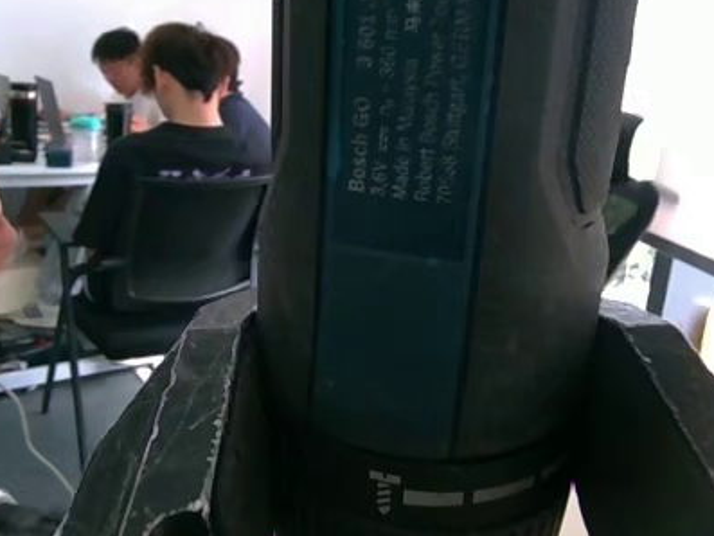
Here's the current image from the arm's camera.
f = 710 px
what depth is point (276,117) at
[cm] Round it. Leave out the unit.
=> 7
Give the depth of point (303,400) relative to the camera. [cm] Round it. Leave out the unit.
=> 8
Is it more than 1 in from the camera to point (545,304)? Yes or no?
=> yes
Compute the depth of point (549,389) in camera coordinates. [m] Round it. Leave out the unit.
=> 0.07
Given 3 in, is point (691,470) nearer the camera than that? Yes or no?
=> yes
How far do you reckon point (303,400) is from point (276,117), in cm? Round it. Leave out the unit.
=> 3
